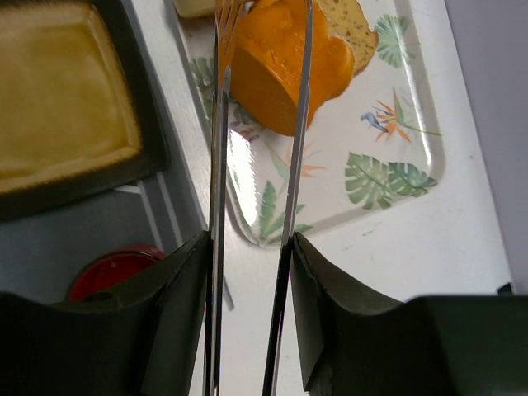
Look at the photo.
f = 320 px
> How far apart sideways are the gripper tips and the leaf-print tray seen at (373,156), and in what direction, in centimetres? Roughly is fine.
15 centimetres to the right or so.
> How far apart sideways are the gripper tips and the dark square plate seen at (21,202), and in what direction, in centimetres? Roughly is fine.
21 centimetres to the left or so.
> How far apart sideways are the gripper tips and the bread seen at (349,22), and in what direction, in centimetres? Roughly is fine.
10 centimetres to the right or so.
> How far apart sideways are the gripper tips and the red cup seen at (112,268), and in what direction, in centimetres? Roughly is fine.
12 centimetres to the left or so.
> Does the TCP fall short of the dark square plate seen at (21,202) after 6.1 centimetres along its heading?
Yes
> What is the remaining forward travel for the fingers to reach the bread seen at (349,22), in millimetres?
I'd say 323 millimetres.
